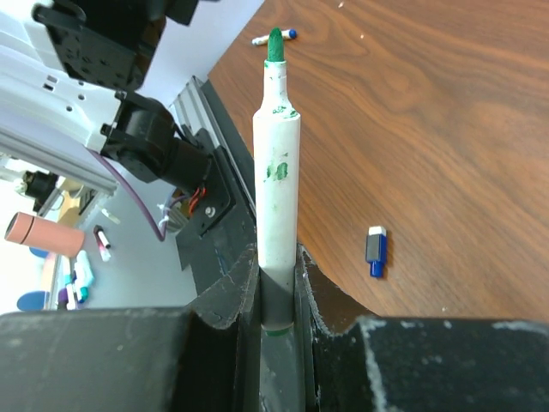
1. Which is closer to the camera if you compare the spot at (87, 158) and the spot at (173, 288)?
The spot at (173, 288) is closer.
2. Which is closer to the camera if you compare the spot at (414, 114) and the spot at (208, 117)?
The spot at (414, 114) is closer.
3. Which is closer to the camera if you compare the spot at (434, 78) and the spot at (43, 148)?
The spot at (434, 78) is closer.
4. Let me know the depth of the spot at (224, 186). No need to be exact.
Maybe 443 millimeters.
